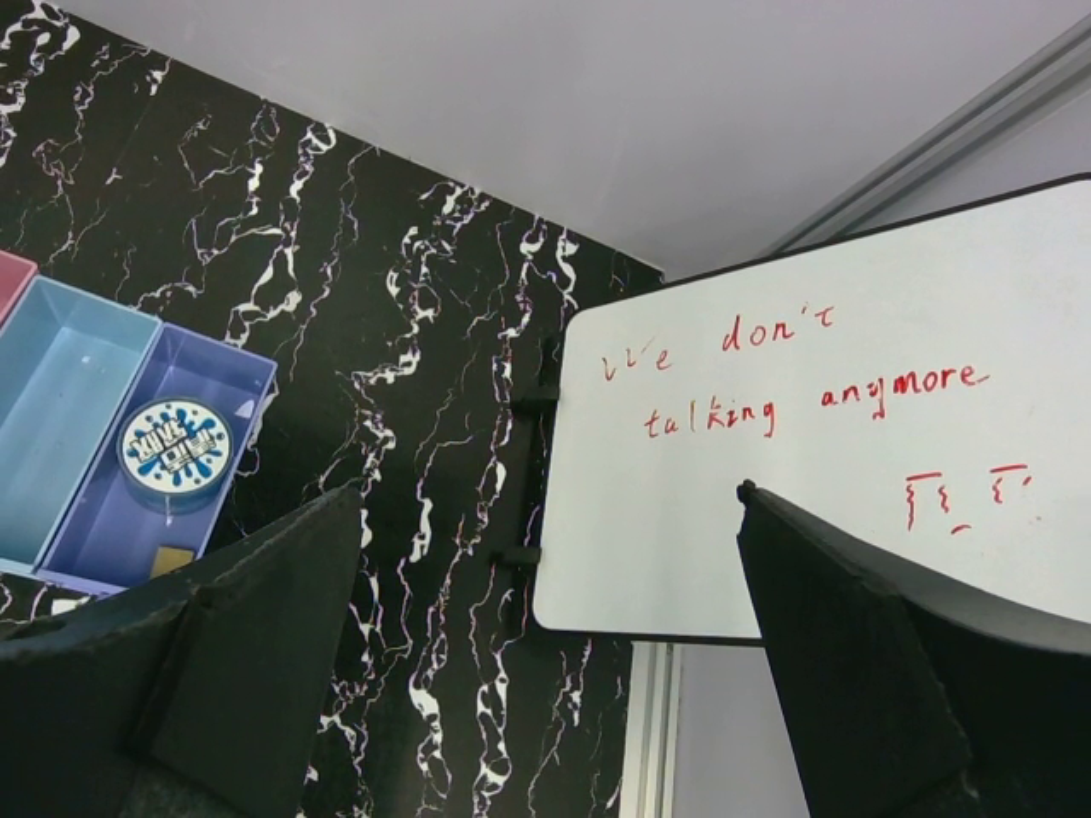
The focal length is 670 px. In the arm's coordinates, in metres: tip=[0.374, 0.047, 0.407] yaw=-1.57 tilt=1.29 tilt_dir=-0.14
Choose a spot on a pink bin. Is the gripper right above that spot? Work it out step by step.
Pink bin: at (17, 271)
Going straight down, the gripper lands at: (316, 630)
Gap right in the image ~ -0.212 m
Gap up in the image ~ 0.201 m
Image right, in the arm's axes = (cos(yaw), sin(yaw)) = (cos(-1.57), sin(-1.57)) = (0.001, -1.000)
Image up, in the arm's axes = (-sin(yaw), cos(yaw)) = (1.000, 0.001)
Move = gap right * image right + gap up * image up = -0.212 * (0.001, -1.000) + 0.201 * (1.000, 0.001) = (0.201, 0.212) m
Target = tip + move = (0.374, 0.047) + (0.201, 0.212) = (0.575, 0.259) m
Distance to move = sqrt(0.201**2 + 0.212**2) = 0.292 m
Lined up (within 0.02 m)? 0.292 >= 0.02, so no
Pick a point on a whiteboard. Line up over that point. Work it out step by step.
Whiteboard: at (892, 375)
Going straight down, the gripper lands at: (316, 630)
Gap right in the image ~ 0.313 m
Gap up in the image ~ 0.151 m
Image right, in the arm's axes = (cos(yaw), sin(yaw)) = (cos(-1.57), sin(-1.57)) = (0.001, -1.000)
Image up, in the arm's axes = (-sin(yaw), cos(yaw)) = (1.000, 0.001)
Move = gap right * image right + gap up * image up = 0.313 * (0.001, -1.000) + 0.151 * (1.000, 0.001) = (0.151, -0.313) m
Target = tip + move = (0.374, 0.047) + (0.151, -0.313) = (0.525, -0.266) m
Distance to move = sqrt(0.151**2 + (-0.313)**2) = 0.348 m
Lined up before the move (within 0.02 m)? 0.348 >= 0.02, so no
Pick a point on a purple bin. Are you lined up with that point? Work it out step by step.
Purple bin: at (111, 535)
Going straight down, the gripper lands at: (316, 630)
Gap right in the image ~ -0.139 m
Gap up in the image ~ 0.055 m
Image right, in the arm's axes = (cos(yaw), sin(yaw)) = (cos(-1.57), sin(-1.57)) = (0.001, -1.000)
Image up, in the arm's axes = (-sin(yaw), cos(yaw)) = (1.000, 0.001)
Move = gap right * image right + gap up * image up = -0.139 * (0.001, -1.000) + 0.055 * (1.000, 0.001) = (0.055, 0.139) m
Target = tip + move = (0.374, 0.047) + (0.055, 0.139) = (0.429, 0.186) m
Distance to move = sqrt(0.055**2 + 0.139**2) = 0.149 m
Lined up (within 0.02 m)? 0.149 >= 0.02, so no
